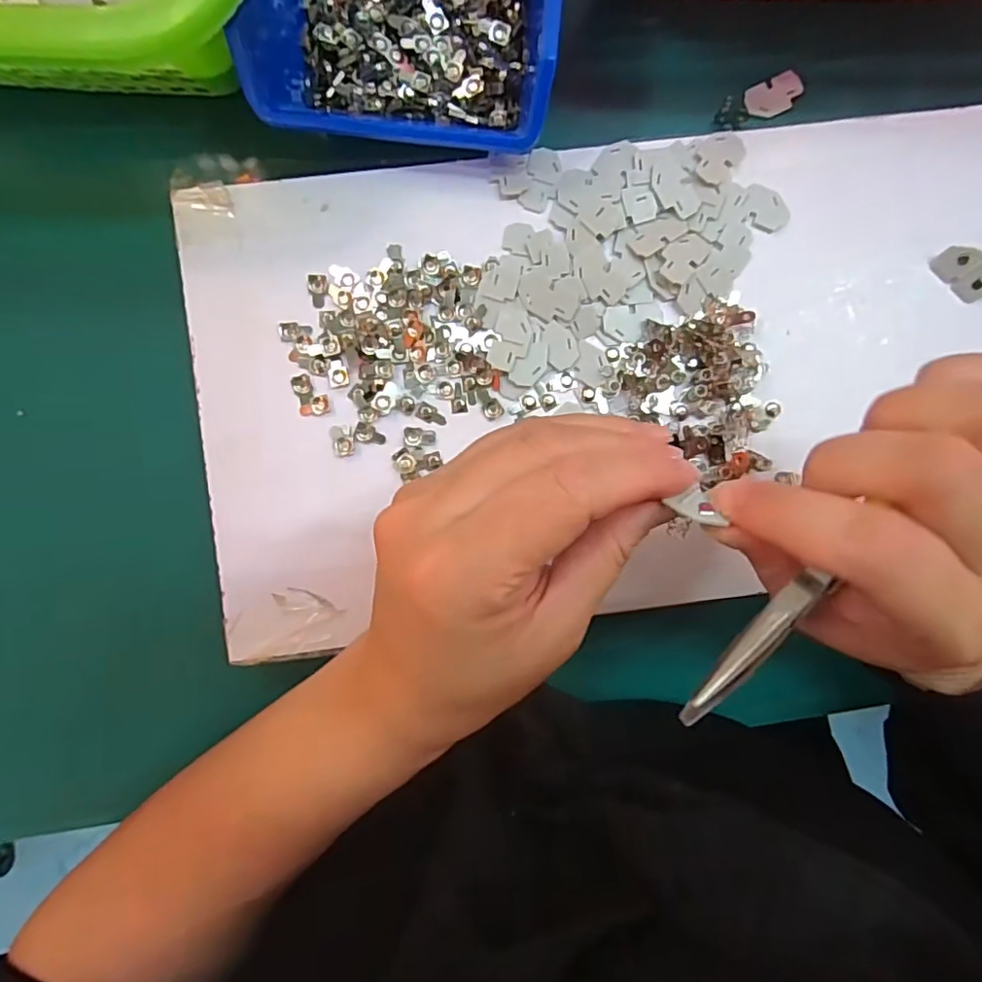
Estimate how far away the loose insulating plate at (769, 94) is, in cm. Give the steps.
Edges: (745, 110), (803, 82)
Real size ≈ 3.0 cm
Size in pixels = √((803 − 745)² + (110 − 82)²) = 64 px
Focal length ≈ 590 px
Depth = focal length × real size / size in pixels = 590 × 3.0 / 64 = 27.7 cm
